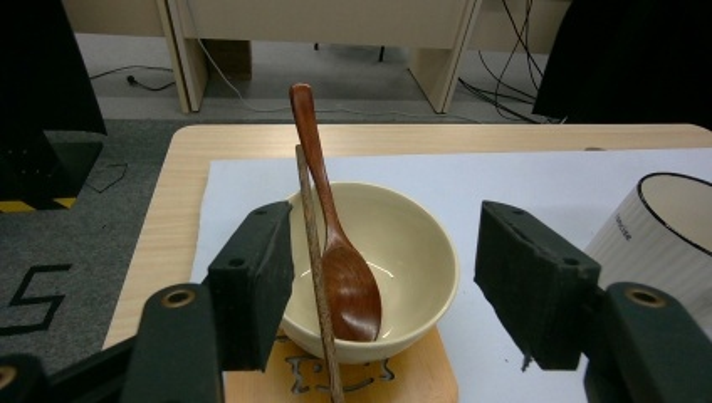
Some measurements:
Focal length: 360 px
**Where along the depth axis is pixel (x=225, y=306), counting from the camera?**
7.0cm

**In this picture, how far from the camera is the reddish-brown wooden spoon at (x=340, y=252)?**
24.0cm

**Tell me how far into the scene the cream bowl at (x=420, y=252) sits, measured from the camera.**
24.9cm

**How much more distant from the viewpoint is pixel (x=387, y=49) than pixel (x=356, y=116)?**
67.7cm

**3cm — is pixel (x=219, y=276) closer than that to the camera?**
no

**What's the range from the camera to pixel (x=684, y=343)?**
5.3cm

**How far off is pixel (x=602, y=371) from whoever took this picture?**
6.4cm

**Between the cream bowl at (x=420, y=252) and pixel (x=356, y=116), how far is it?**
157.4cm

